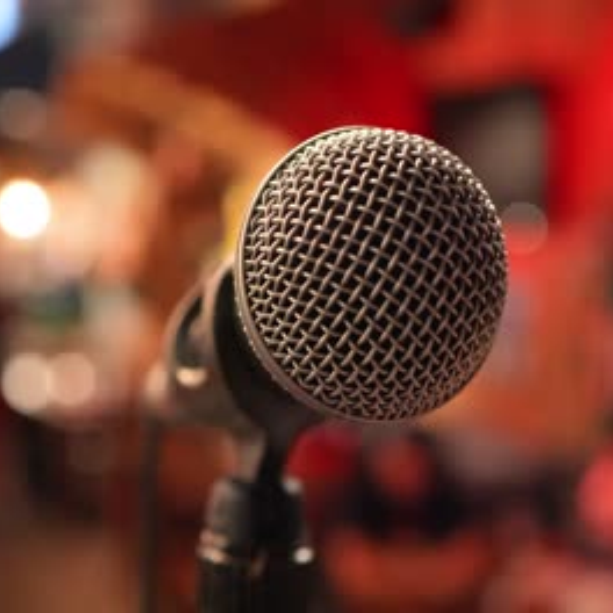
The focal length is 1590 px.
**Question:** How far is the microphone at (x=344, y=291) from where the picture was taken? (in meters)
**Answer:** Depth: 0.283 m.

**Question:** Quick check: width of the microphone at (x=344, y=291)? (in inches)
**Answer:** 2.0 in or so.

